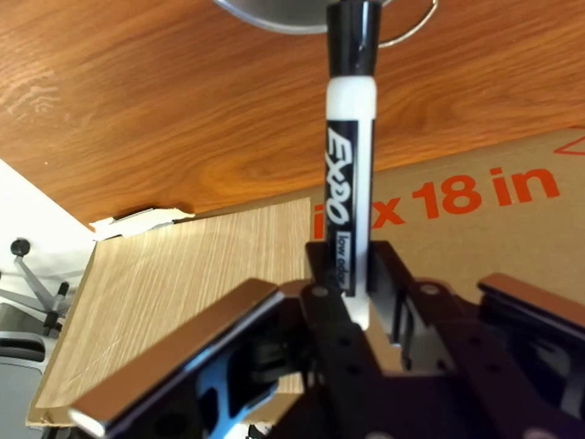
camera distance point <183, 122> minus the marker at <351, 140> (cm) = 15.9
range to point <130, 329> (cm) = 34.9
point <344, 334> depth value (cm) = 10.0
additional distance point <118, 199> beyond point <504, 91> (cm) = 9.3
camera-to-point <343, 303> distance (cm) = 12.2
